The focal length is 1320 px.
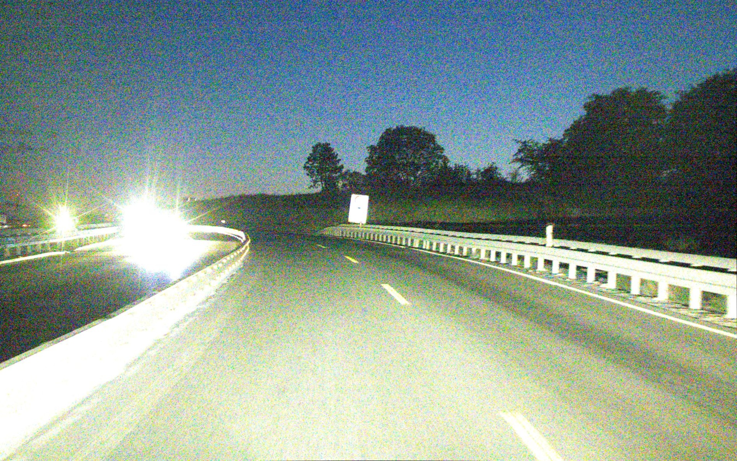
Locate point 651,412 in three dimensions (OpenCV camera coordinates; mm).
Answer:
(2244, 1460, 10344)

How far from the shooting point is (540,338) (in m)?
16.3

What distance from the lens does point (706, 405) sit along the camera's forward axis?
10.8m

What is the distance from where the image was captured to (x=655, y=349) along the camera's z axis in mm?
15114

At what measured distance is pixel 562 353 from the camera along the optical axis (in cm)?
1470

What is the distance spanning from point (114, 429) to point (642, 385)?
5.17 m

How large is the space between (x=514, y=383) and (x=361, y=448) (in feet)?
12.6

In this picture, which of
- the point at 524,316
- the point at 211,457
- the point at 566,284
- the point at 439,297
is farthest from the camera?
the point at 566,284

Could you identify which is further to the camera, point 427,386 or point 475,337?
point 475,337

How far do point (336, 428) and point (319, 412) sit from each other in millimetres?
796

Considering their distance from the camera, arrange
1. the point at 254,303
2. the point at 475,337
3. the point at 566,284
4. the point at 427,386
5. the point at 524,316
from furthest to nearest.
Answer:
the point at 566,284 → the point at 254,303 → the point at 524,316 → the point at 475,337 → the point at 427,386

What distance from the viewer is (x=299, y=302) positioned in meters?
21.8

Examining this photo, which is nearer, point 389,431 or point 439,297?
point 389,431

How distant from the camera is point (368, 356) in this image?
46.2 feet

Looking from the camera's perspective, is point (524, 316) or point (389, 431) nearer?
point (389, 431)

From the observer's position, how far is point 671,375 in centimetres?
1272

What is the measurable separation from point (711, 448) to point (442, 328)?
8.86 meters

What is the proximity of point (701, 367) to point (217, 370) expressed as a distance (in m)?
4.95

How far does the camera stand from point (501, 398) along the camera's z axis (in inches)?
429

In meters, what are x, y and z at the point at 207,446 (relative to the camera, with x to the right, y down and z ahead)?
(-1.02, 1.41, 8.48)

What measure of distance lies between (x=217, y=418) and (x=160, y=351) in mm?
4642

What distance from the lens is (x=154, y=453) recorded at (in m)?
8.28

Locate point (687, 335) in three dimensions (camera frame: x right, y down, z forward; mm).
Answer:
(4111, 1394, 16806)
